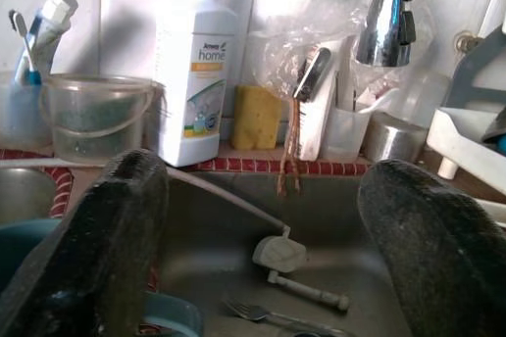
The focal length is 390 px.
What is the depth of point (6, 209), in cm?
45.7
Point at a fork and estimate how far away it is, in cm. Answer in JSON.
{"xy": [255, 312], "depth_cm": 49.6}
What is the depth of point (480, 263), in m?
0.061
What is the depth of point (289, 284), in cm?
54.1
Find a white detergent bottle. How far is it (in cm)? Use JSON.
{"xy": [196, 24], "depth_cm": 42.9}
